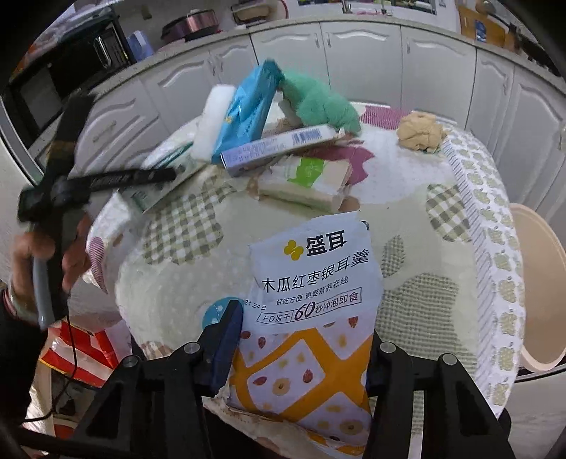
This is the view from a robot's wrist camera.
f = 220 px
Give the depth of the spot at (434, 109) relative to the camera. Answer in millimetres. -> Roughly 901 mm.
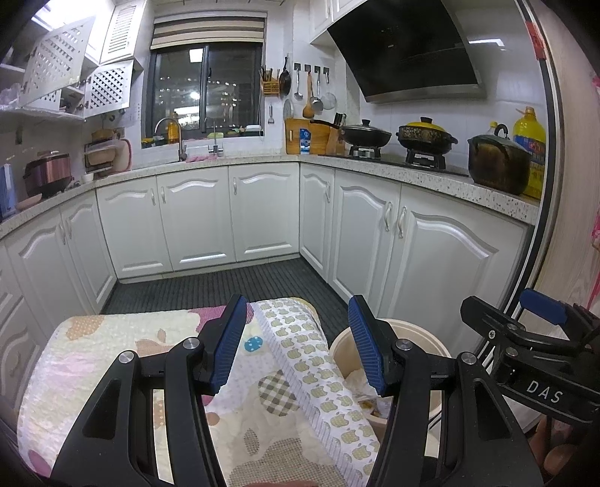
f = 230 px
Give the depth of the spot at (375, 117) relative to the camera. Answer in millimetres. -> Roughly 1436 mm.
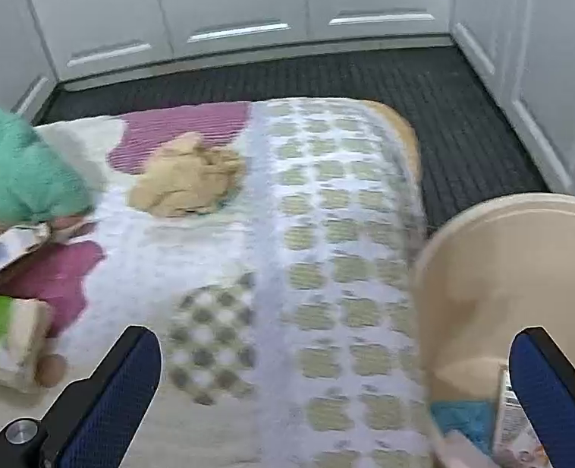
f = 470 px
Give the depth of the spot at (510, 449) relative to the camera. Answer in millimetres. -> Roughly 376 mm.
